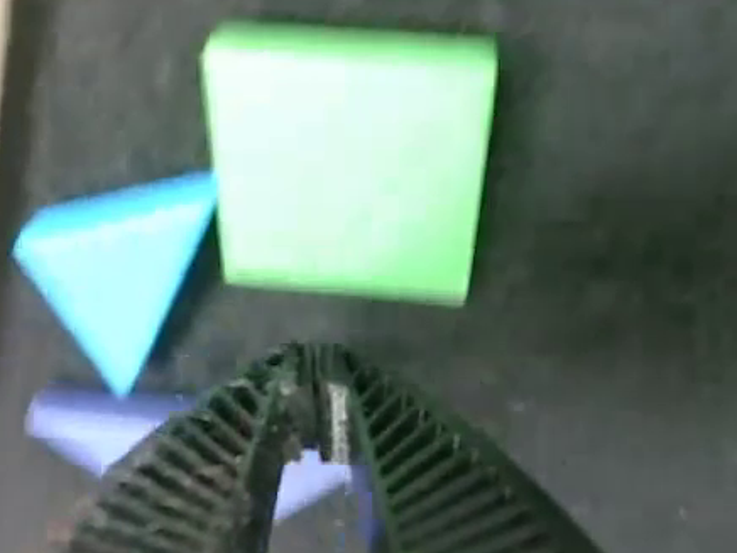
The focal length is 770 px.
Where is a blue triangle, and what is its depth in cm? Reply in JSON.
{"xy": [122, 271], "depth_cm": 12.1}
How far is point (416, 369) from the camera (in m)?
0.132
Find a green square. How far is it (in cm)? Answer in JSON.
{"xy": [347, 158], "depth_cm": 10.0}
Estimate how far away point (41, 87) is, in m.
0.110
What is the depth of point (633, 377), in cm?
12.9
